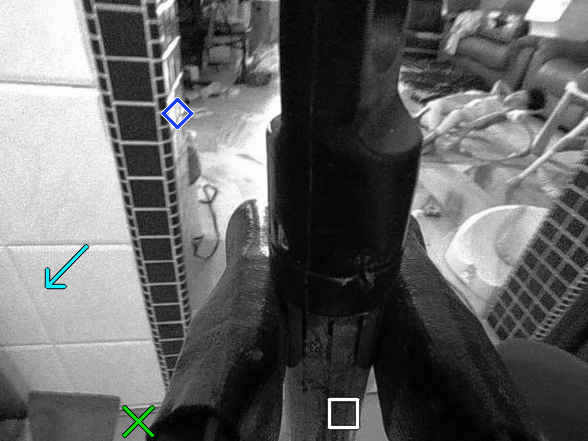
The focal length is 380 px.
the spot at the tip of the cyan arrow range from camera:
572 mm
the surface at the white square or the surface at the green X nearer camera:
The surface at the white square
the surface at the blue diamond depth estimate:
496 mm
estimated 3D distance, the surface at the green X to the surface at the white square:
868 mm
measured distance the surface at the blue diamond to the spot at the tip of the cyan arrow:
339 mm
